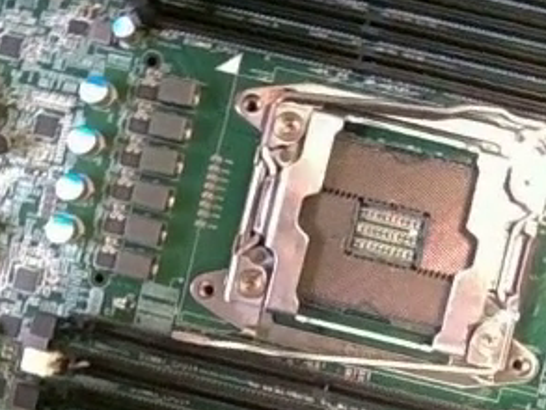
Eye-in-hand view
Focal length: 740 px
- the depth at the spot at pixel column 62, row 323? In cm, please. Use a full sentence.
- The depth of the spot at pixel column 62, row 323 is 19.9 centimetres.
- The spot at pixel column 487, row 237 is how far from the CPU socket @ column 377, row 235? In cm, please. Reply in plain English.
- Straight-line distance, the CPU socket @ column 377, row 235 to the spot at pixel column 487, row 237: 3.1 centimetres.
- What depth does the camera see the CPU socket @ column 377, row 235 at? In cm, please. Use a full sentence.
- The distance between the lens and the CPU socket @ column 377, row 235 is 21.4 centimetres.
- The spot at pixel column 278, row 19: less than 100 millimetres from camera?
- no
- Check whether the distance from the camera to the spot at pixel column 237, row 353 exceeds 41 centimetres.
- no
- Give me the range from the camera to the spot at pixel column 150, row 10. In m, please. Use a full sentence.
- The z-distance from the camera to the spot at pixel column 150, row 10 is 0.210 metres.
